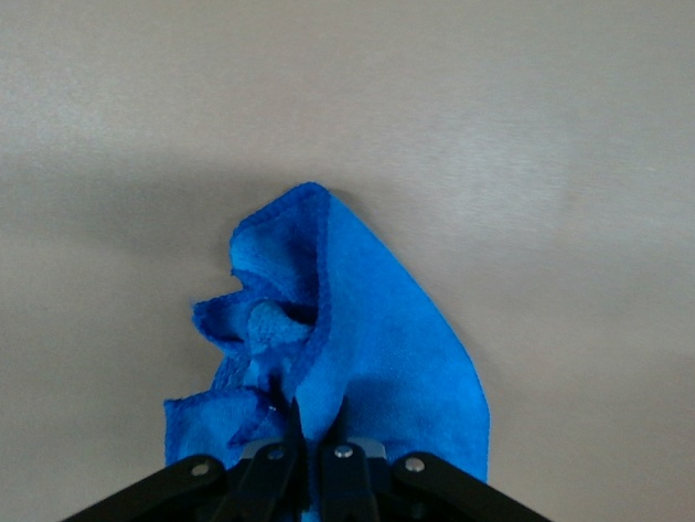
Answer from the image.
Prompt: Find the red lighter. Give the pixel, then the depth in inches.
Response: I don't see any red lighter in this image.

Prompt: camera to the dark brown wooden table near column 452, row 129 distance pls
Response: There isn't a dark brown wooden table in this view.

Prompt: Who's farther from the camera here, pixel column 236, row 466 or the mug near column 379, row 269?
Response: I'd need a view that shows the mug, and this one doesn't.

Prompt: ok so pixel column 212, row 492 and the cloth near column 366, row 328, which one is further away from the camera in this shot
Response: the cloth near column 366, row 328

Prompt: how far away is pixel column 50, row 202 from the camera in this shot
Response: around 6.6 inches

